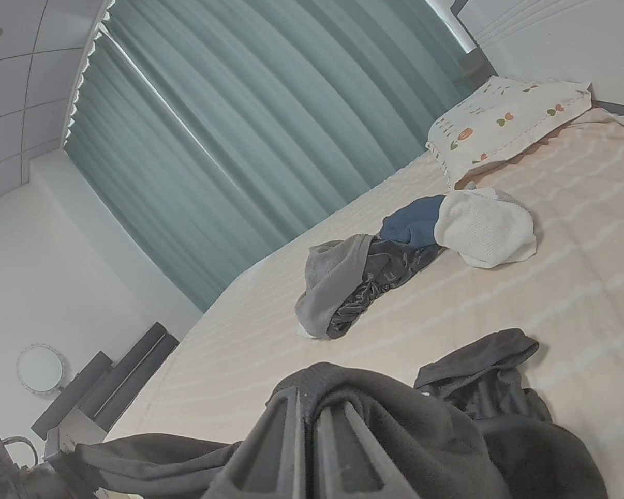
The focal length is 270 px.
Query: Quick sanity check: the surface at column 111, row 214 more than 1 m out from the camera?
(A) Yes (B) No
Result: (A) Yes
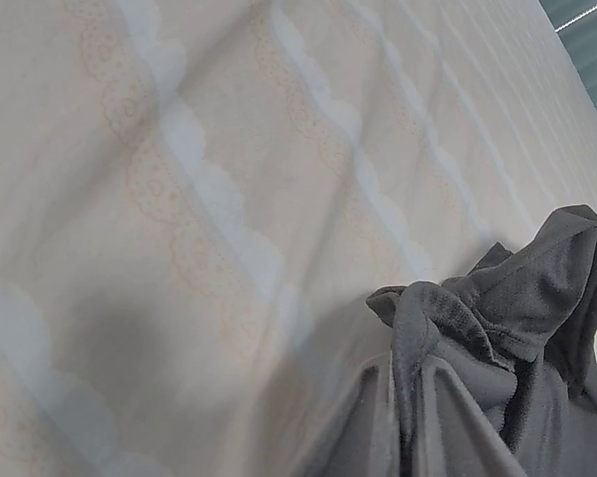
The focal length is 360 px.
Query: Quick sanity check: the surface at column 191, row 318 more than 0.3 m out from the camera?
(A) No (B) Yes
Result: (A) No
